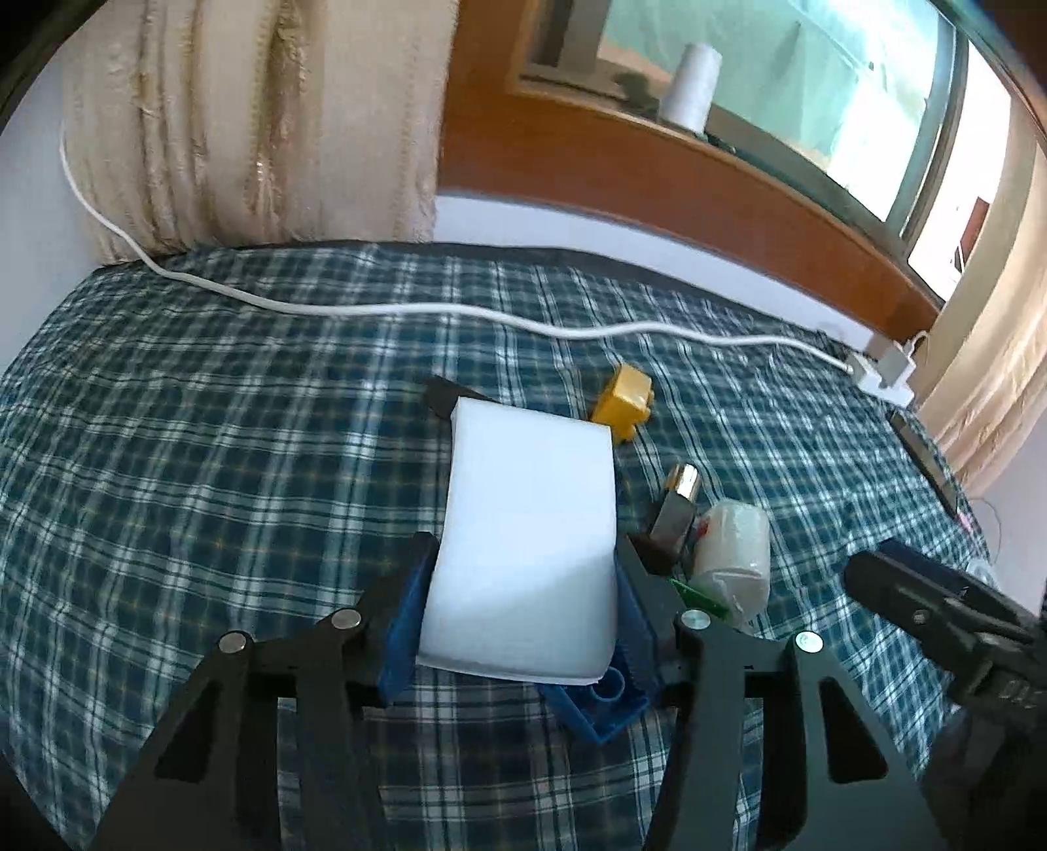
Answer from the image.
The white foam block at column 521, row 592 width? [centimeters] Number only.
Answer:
4.8
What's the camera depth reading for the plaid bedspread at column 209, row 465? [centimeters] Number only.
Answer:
15.5
